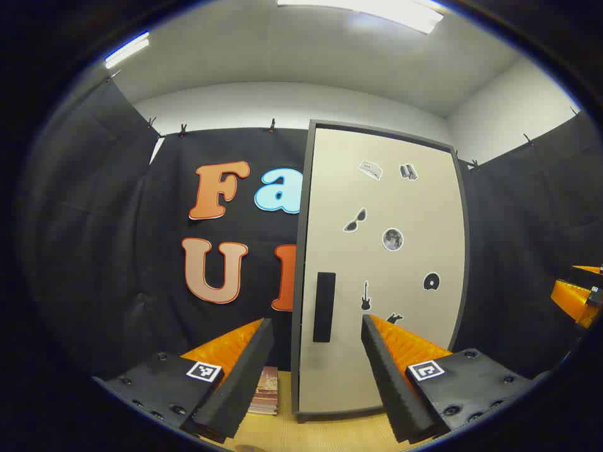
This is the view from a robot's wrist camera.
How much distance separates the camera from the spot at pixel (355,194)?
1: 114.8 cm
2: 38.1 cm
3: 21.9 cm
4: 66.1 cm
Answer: 2
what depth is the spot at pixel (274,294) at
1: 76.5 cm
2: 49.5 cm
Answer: 1
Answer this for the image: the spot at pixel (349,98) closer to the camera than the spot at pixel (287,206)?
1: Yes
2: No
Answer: 2
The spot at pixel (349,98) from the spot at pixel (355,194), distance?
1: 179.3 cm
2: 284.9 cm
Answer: 1
